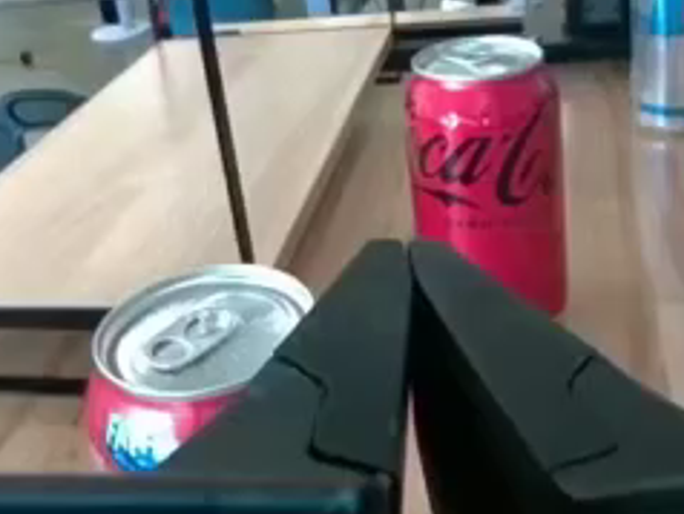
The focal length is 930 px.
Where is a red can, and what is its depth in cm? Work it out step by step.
Location: (481, 87)
Endpoints: (413, 179), (559, 172)
Span in pixels = sqrt((559 - 413)^2 + (179 - 172)^2) = 146 px
Physical span: about 6.0 cm
Depth = focal length * physical span / span in pixels = 930 * 6.0 / 146 = 38.2 cm
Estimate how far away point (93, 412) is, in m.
0.212
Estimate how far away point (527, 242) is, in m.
0.385
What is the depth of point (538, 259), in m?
0.391
